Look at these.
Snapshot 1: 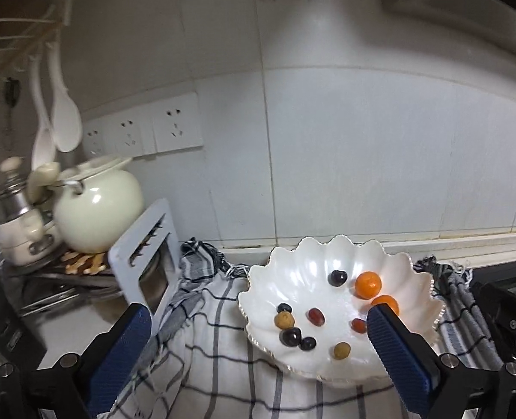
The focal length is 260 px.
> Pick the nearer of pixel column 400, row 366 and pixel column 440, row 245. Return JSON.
{"result": "pixel column 400, row 366"}
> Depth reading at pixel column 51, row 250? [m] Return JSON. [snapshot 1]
{"result_m": 0.353}
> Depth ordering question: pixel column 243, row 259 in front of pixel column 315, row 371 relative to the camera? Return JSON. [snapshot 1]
{"result": false}
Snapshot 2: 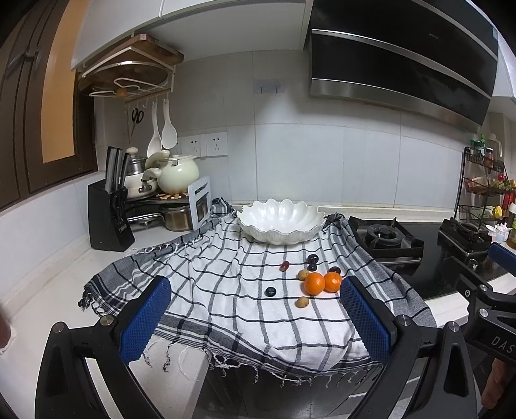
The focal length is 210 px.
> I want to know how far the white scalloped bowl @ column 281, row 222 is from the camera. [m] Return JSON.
{"result_m": 0.724}
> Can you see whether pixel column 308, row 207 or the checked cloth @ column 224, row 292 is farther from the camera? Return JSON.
{"result": "pixel column 308, row 207"}
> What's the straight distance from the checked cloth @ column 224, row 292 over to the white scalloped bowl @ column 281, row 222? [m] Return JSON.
{"result_m": 0.378}
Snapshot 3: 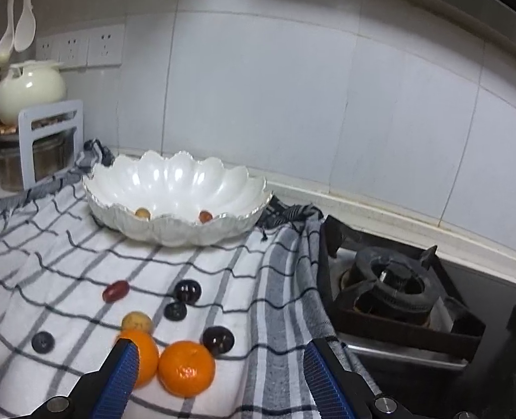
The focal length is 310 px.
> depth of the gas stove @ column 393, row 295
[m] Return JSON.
{"result_m": 0.299}
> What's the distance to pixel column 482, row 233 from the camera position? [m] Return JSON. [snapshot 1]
{"result_m": 0.431}
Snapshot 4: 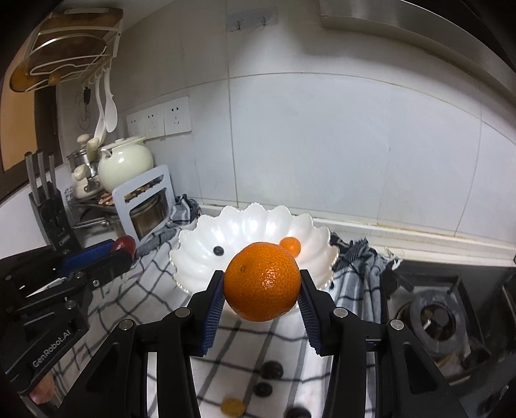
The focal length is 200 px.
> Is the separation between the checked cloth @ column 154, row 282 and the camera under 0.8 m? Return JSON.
{"result": true}
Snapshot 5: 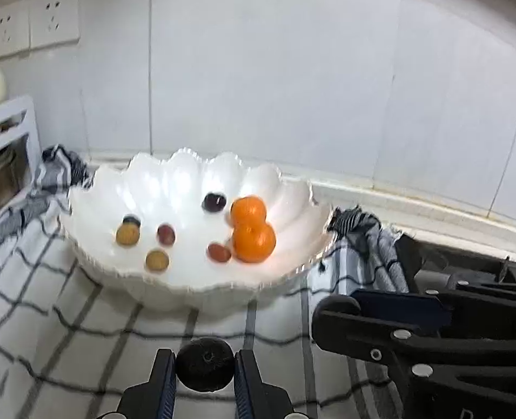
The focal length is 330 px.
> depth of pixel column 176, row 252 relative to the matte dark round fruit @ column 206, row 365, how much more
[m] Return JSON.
{"result_m": 0.242}
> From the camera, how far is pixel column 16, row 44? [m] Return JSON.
{"result_m": 0.370}
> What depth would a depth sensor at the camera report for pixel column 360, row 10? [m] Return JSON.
{"result_m": 0.376}
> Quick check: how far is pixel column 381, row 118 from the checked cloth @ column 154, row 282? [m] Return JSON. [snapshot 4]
{"result_m": 0.538}
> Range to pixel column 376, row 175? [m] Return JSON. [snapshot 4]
{"result_m": 0.350}
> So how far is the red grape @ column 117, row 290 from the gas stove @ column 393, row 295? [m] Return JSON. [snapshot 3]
{"result_m": 0.288}
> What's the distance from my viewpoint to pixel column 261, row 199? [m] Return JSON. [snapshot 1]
{"result_m": 0.453}
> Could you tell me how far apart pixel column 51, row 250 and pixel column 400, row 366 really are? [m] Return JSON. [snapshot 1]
{"result_m": 0.501}
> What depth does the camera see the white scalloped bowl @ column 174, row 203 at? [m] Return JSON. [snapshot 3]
{"result_m": 0.513}
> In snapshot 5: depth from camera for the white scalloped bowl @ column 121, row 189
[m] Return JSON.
{"result_m": 0.388}
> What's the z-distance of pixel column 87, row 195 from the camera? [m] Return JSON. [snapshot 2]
{"result_m": 0.566}
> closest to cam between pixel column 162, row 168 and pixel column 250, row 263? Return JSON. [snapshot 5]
{"result": "pixel column 250, row 263"}
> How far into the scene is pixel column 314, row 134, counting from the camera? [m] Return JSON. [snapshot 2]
{"result_m": 0.695}
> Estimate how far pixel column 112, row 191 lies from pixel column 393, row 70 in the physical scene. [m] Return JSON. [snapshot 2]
{"result_m": 0.965}
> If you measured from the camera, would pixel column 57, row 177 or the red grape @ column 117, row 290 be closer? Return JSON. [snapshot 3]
{"result": "red grape @ column 117, row 290"}
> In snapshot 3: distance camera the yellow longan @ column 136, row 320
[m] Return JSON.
{"result_m": 0.237}
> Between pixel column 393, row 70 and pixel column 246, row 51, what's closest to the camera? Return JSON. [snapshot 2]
{"result": "pixel column 393, row 70"}
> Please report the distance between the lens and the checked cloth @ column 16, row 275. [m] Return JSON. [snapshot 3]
{"result_m": 0.270}
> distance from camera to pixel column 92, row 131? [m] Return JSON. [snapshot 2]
{"result_m": 0.593}
